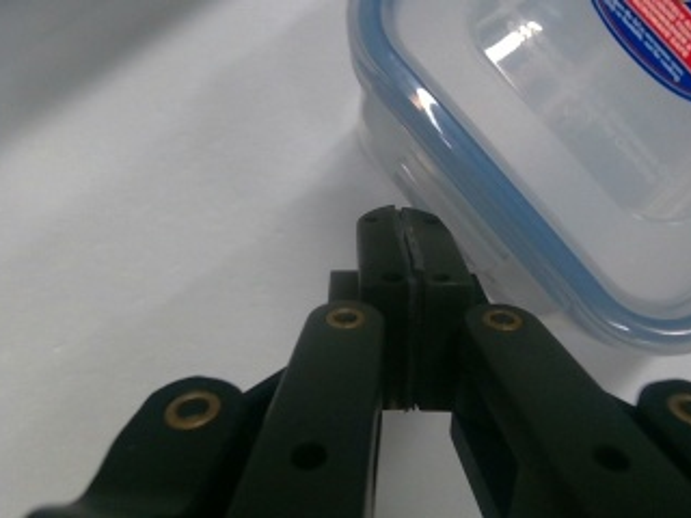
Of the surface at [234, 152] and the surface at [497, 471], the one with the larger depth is the surface at [234, 152].
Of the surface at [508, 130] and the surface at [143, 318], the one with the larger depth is the surface at [508, 130].
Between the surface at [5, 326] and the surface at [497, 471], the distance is 117 millimetres.
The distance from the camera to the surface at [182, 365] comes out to 118 millimetres.
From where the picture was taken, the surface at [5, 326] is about 116 millimetres away.
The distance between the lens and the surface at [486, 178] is 103 millimetres.
